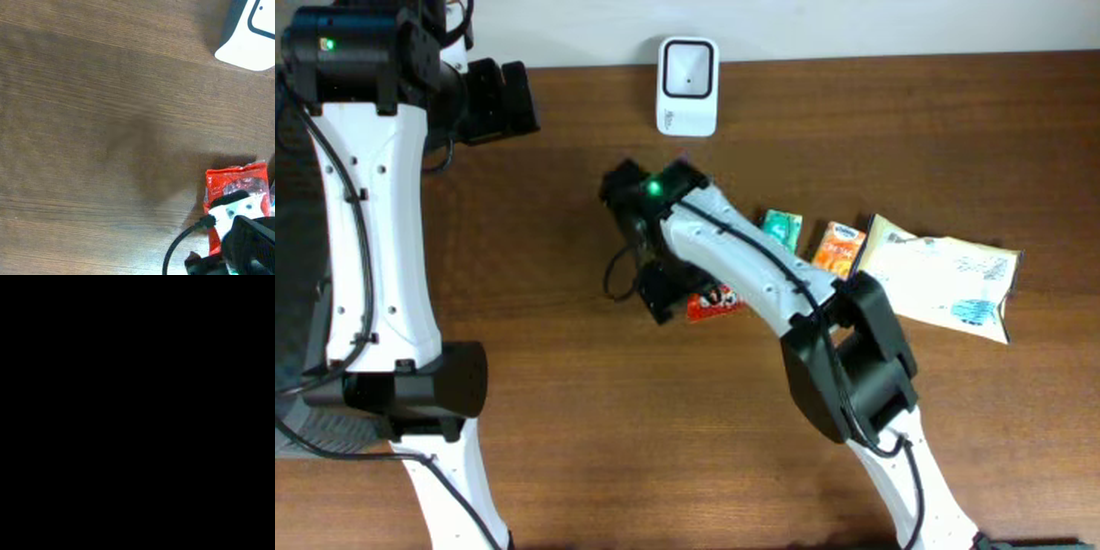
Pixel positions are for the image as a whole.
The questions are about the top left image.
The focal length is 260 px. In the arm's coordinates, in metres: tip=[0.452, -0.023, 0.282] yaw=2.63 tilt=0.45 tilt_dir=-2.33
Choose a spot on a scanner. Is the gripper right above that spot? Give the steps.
Scanner: pixel (263, 27)
Spot straight below the gripper: (83, 160)
Offset right in the image ~ 0.235 m
Offset up in the image ~ 0.185 m
Image right, in the arm's axes = (cos(yaw), sin(yaw)) = (cos(2.63), sin(2.63)) = (-0.872, 0.490)
Image up, in the arm's axes = (-sin(yaw), cos(yaw)) = (-0.490, -0.872)
Move = offset right * image right + offset up * image up = 0.235 * (-0.872, 0.490) + 0.185 * (-0.490, -0.872) = (-0.296, -0.046) m
Target = tip + move = (0.452, -0.023) + (-0.296, -0.046) = (0.156, -0.069) m
Length of the move = sqrt((-0.296)**2 + (-0.046)**2) = 0.300 m
Lined up (within 0.02 m)? 0.300 >= 0.02, so no
